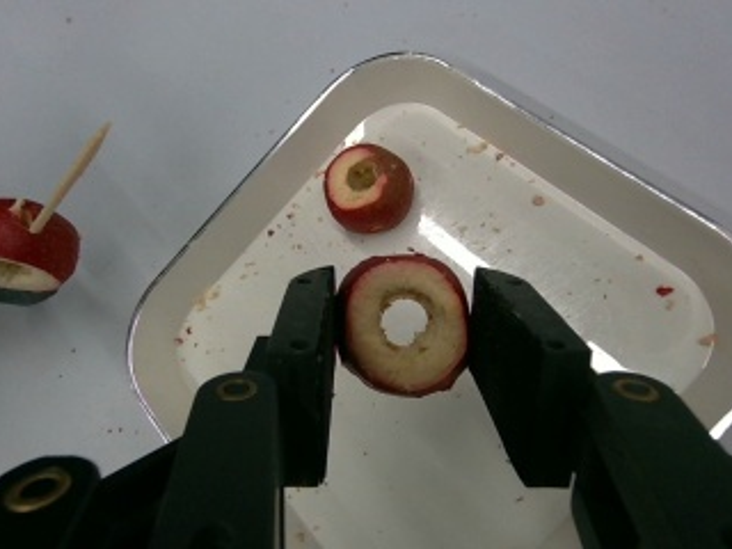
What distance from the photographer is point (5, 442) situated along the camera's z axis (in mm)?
200

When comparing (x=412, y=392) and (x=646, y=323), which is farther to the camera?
(x=646, y=323)

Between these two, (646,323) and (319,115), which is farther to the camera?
(319,115)

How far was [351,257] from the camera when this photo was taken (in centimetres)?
17.1

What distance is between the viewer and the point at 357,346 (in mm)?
84

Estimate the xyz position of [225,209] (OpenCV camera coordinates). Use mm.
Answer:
(-49, -23, 174)

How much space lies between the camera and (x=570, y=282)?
0.147m

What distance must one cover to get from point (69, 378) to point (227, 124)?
0.403 ft

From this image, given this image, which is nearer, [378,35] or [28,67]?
[378,35]

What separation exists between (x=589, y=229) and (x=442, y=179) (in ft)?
0.161

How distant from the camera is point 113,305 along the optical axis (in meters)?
0.202

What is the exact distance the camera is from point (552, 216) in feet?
0.505

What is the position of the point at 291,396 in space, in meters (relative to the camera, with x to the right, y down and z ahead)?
(-0.011, 0.018, 0.072)

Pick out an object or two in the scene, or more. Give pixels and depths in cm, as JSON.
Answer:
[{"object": "tray", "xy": [584, 154], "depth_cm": 14.0}]

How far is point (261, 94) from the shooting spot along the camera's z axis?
208mm

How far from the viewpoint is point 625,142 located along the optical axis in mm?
156

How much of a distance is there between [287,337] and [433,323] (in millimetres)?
24

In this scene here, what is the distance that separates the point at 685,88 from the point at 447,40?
82 mm
